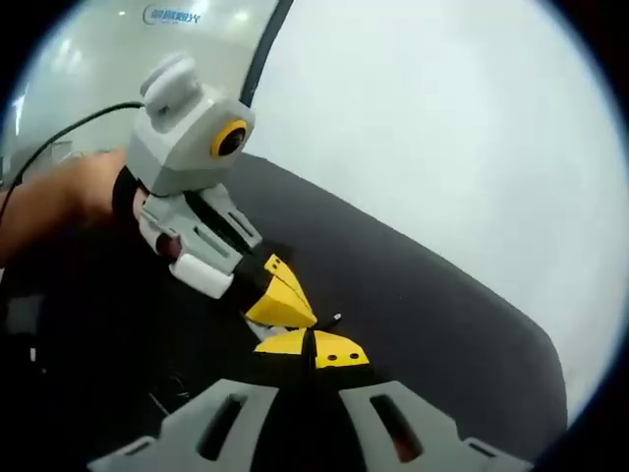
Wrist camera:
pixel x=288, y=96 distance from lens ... 0.59 meters
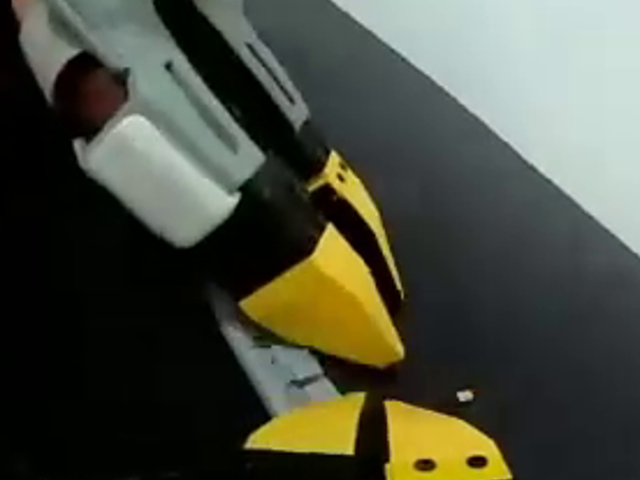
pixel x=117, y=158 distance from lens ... 0.10 meters
